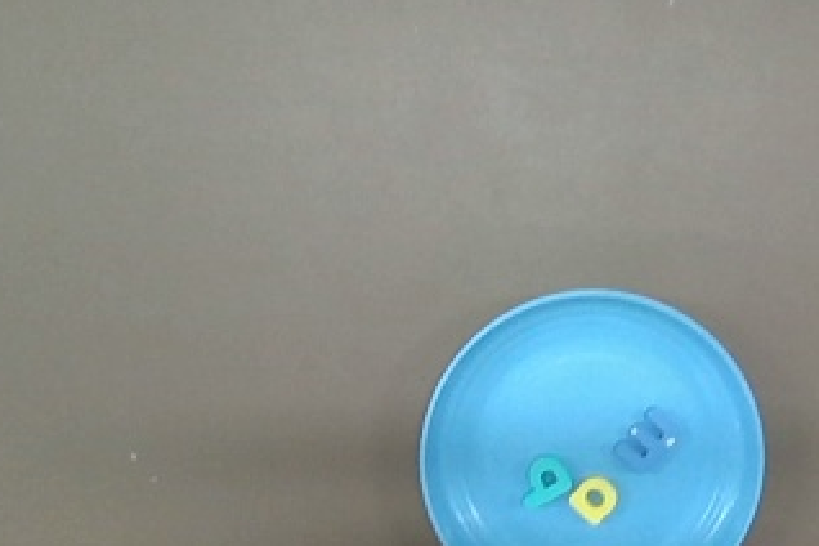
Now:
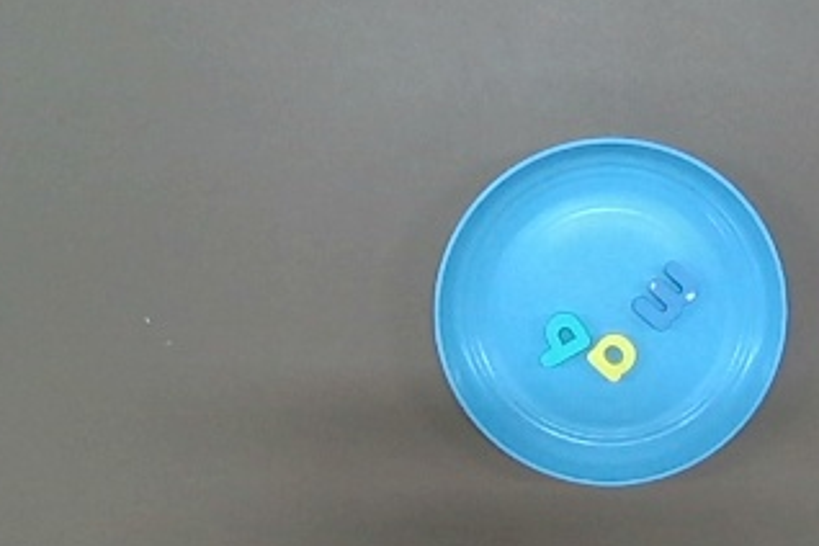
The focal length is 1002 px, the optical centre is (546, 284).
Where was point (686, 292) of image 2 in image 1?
[666, 437]
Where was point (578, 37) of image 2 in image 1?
[564, 190]
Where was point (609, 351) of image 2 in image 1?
[590, 494]
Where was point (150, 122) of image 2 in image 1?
[144, 263]
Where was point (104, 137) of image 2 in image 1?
[98, 277]
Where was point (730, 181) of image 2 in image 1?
[709, 330]
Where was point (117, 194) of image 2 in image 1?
[108, 332]
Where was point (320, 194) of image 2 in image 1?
[310, 336]
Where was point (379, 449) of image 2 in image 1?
out of view
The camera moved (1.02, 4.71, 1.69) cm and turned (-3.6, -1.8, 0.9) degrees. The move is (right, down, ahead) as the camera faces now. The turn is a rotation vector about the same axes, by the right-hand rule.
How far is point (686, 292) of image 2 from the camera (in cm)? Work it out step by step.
Same point in image 1: (666, 437)
Lens distortion: small
Corrected for the turn = (666, 437) rotated by (3.6, 1.8, -0.9) degrees = (699, 371)
Disparity in y = 371 − 292 = 79 px
Pixels from centre = 371 − 284 = 87 px
Depth = (focal length × move down − pixels from centre × move ahead) ÷ disparity = (1002 × 4.71 − 87 × 1.69) ÷ 79 = (4719.42 − 147.03) ÷ 79 = 4572.39 ÷ 79 = 57.9 cm
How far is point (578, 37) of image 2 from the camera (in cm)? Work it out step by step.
Same point in image 1: (564, 190)
Lens distortion: small
Corrected for the turn = (564, 190) rotated by (3.6, 1.8, -0.9) degrees = (594, 125)
Disparity in y = 125 − 37 = 88 px
Pixels from centre = 125 − 284 = -159 px
Depth = (focal length × move down − pixels from centre × move ahead) ÷ disparity = (1002 × 4.71 − (-159) × 1.69) ÷ 88 = (4719.42 − (-268.71)) ÷ 88 = 4988.13 ÷ 88 = 56.7 cm
